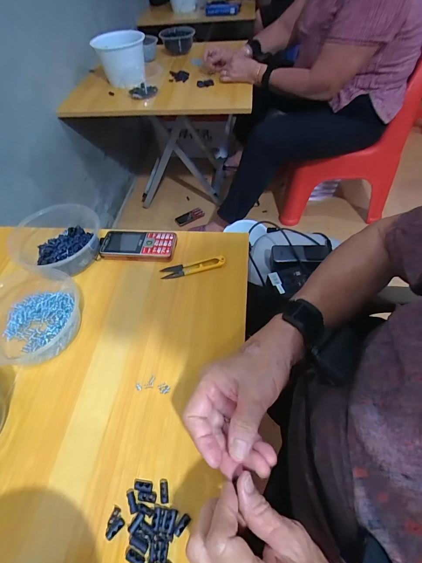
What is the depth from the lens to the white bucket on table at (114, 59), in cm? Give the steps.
Edge pixels: (129, 29), (129, 90)
Physical size across the view: about 19.7 cm
Size in the image = 90 - 29 = 61 px
Focal length: about 290 px
Distance from the camera = focal length * physical size / size in the image = 290 * 19.7 / 61 = 93.7 cm
